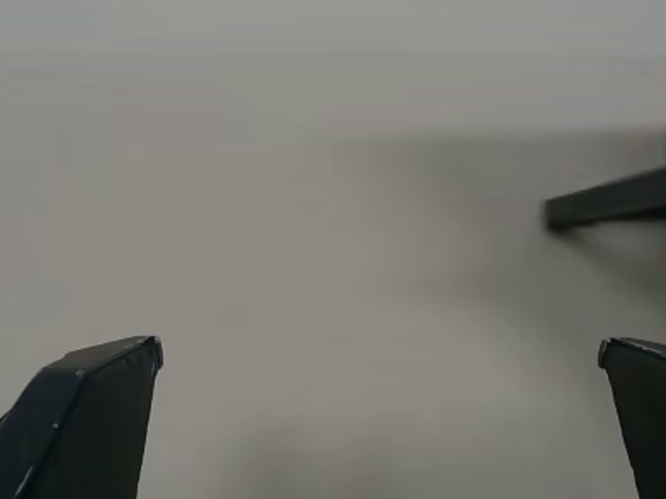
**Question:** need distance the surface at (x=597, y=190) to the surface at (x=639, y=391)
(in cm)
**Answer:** My estimate is 14.6 cm.

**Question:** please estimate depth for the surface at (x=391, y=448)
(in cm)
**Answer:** Looks like 16.8 cm.

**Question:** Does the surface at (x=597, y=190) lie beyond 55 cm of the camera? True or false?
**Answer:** false

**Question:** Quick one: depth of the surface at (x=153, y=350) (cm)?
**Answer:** 10.0 cm.

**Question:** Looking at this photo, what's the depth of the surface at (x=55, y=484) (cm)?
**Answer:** Estimated at 6.3 cm.

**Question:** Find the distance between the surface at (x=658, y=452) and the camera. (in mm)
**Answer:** Approximately 85 mm.

